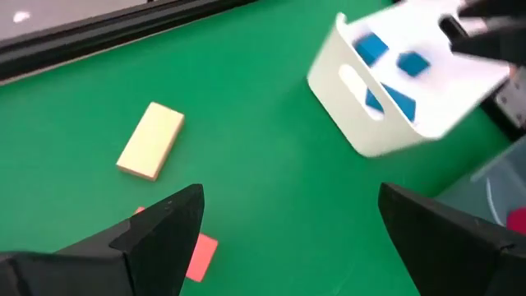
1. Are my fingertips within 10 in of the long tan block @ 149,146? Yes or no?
Yes.
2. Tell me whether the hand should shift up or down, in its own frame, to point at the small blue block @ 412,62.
In the gripper's own frame, pointing straight at the small blue block @ 412,62 requires the gripper to move up.
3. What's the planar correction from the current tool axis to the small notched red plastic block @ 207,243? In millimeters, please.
The sideways and vertical offset from the gripper's axis to the small notched red plastic block @ 207,243 is 51 mm to the left and 70 mm down.
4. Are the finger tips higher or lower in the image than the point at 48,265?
In the image, the finger tips appear higher than the point at 48,265.
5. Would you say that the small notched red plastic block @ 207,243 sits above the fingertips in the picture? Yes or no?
No.
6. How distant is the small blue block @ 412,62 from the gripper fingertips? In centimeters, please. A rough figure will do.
The small blue block @ 412,62 is located 32 cm from the end effector's fingertips.
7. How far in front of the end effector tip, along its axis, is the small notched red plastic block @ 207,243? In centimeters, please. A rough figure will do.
The remaining forward travel before the fingers are even with the small notched red plastic block @ 207,243 is 6 cm.
